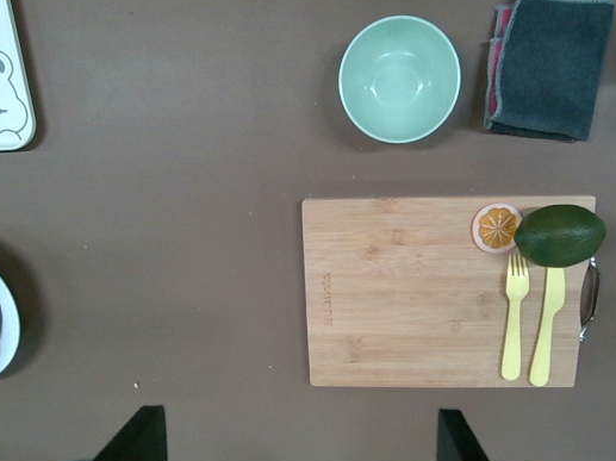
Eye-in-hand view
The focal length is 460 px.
Camera distance of the surface at (511, 110)? Measure in cm.
Answer: roughly 46.4 cm
the depth at the surface at (384, 78)? Measure in cm.
Answer: roughly 49.7 cm
How far are the surface at (452, 273) and the surface at (384, 78) from each other? Measure in cm.
Answer: roughly 23.3 cm
Camera-wise, the surface at (452, 273) or the surface at (456, 418), which is closer?
Answer: the surface at (456, 418)
how far away is the surface at (584, 410) from the camera in this shot
Measure in cm.
Answer: roughly 55.6 cm
